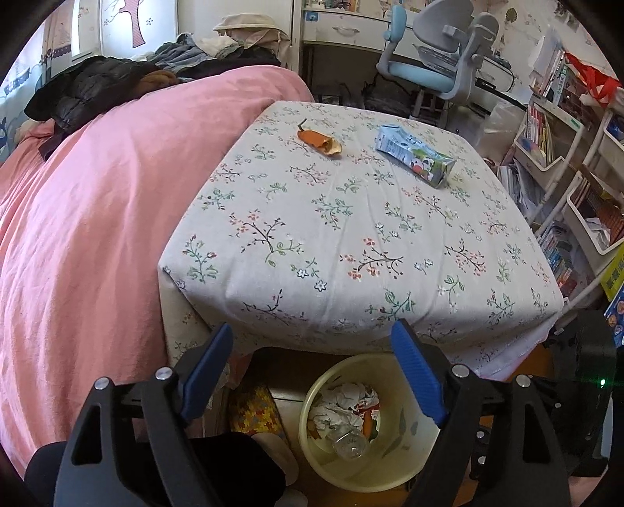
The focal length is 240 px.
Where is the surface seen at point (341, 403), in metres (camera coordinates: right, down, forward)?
(0.060, 0.285, 0.422)

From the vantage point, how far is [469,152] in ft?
1.357

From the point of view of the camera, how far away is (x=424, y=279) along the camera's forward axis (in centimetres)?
19.8

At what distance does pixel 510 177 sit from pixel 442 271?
951mm

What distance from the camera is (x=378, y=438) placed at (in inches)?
15.66

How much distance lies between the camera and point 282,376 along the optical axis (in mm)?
520

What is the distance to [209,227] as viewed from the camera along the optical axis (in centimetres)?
21.6

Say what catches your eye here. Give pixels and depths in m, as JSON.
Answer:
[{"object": "orange peel", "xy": [319, 141], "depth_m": 0.320}, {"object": "floral tabletop", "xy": [351, 241], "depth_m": 0.220}, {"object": "carton", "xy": [415, 155], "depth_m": 0.293}]

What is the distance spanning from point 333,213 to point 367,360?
0.717 ft

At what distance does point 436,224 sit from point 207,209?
257mm

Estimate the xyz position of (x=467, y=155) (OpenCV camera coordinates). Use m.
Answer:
(0.334, -0.229, 0.399)

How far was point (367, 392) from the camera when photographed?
43.5 cm

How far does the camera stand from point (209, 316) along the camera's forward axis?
224 mm

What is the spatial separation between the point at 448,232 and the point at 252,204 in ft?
0.729

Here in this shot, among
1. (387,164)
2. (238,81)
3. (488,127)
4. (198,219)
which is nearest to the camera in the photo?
(198,219)

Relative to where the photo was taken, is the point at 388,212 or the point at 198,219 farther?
the point at 388,212

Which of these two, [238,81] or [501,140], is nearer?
[238,81]

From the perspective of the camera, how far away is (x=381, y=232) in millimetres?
234
